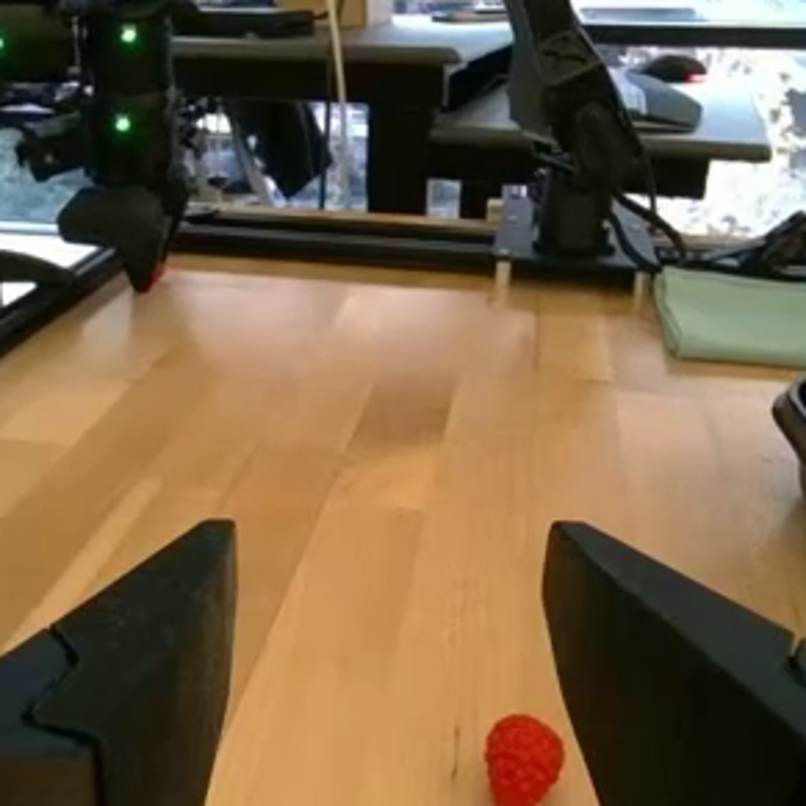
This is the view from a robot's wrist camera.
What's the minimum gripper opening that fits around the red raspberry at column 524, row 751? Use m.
0.026 m

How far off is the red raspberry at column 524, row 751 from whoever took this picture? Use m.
0.283 m

